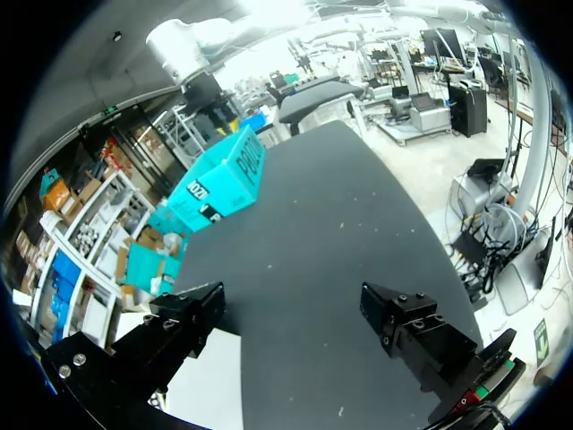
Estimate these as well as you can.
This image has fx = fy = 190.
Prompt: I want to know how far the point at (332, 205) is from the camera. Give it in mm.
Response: Depth: 408 millimetres.

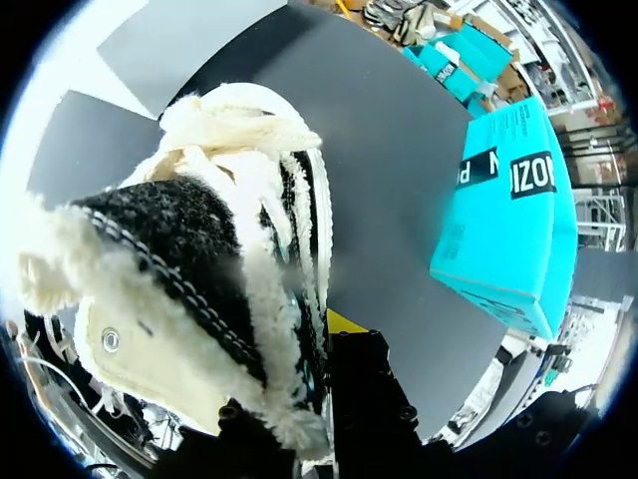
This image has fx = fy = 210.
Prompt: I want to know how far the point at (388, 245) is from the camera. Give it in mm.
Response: Depth: 228 millimetres.

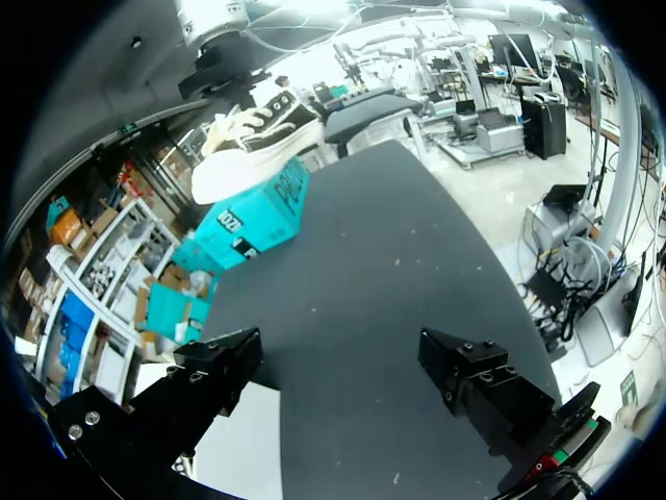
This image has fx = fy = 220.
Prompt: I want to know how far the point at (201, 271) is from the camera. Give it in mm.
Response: Depth: 1891 millimetres.

